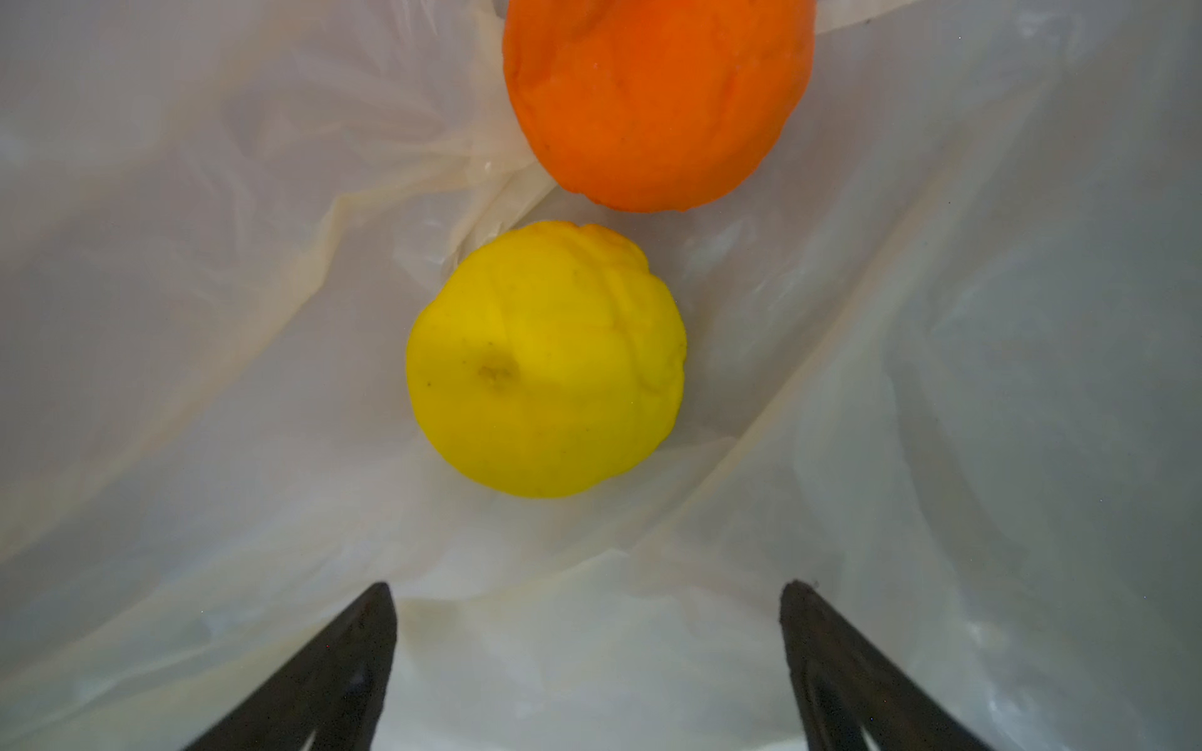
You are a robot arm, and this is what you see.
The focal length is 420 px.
Input: A horizontal line sweeps down the photo from the top edge. Which of the orange seen at (656, 97) or the lemon does it touch first?
Output: the orange
Input: Suppose the gripper picks items starting from the bottom of the frame and working up. Which of the lemon or the orange seen at (656, 97) does it pick second?
Output: the orange
